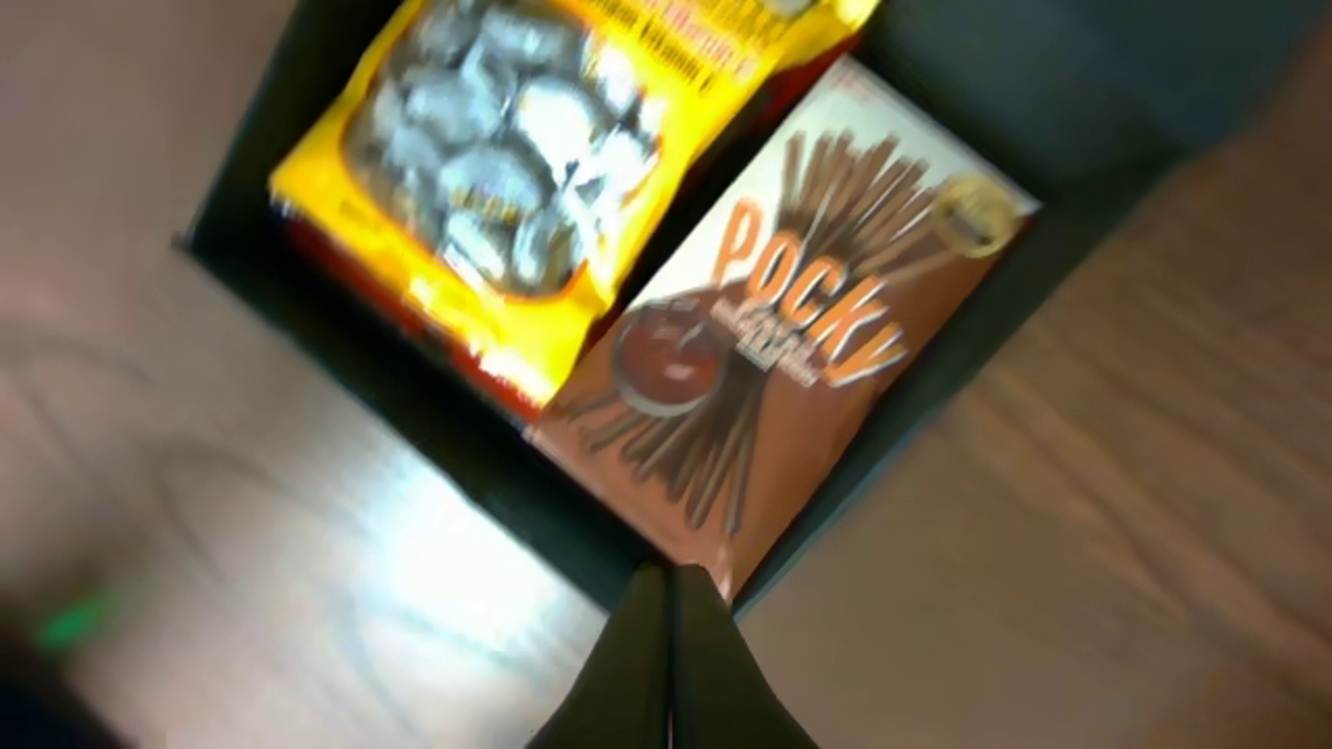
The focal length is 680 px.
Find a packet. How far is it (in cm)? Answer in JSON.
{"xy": [704, 415], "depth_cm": 20.7}
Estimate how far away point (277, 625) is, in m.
0.321
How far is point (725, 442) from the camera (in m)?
0.208
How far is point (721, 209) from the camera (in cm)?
19.9
